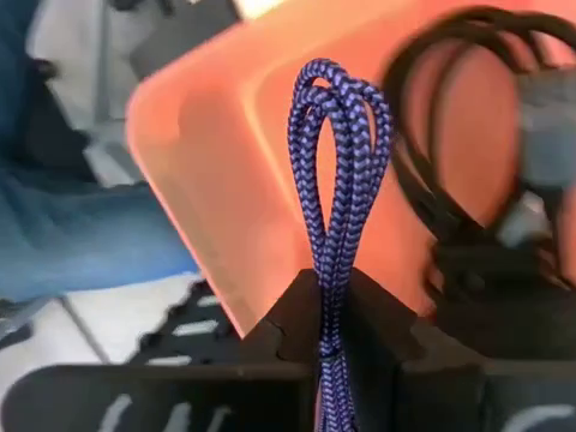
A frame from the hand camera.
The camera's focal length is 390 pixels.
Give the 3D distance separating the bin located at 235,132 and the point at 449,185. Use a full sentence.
A string stretched from the bin located at 235,132 to the point at 449,185 would measure 88 mm.

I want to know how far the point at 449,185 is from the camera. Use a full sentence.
From the viewpoint of this photo, the point at 449,185 is 149 mm away.

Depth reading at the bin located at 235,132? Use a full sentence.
The distance from the camera to the bin located at 235,132 is 164 mm.

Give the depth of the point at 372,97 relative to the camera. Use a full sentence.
The depth at the point at 372,97 is 80 mm.

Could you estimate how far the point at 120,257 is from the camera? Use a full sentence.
Looking through the camera, the point at 120,257 is about 507 mm away.

